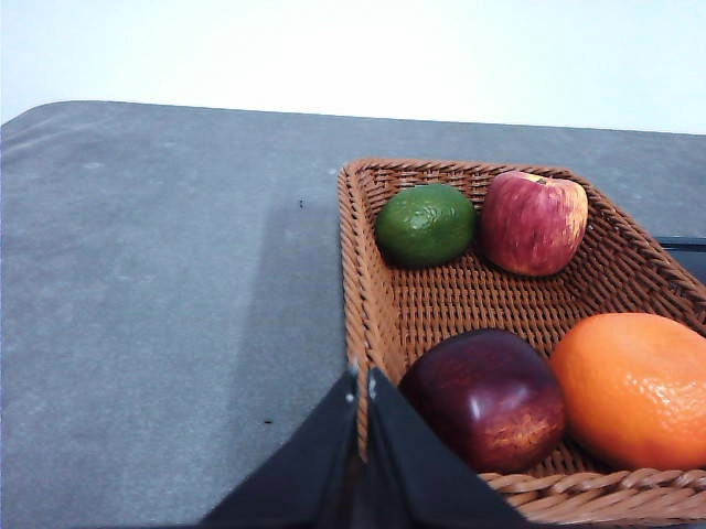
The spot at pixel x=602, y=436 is 4 centimetres above the tabletop.
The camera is 21 centimetres above the tabletop.
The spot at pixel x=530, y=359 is 7 centimetres above the tabletop.
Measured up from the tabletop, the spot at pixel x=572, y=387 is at 5 centimetres.
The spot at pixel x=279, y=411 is 0 centimetres above the tabletop.
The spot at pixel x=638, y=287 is 4 centimetres above the tabletop.
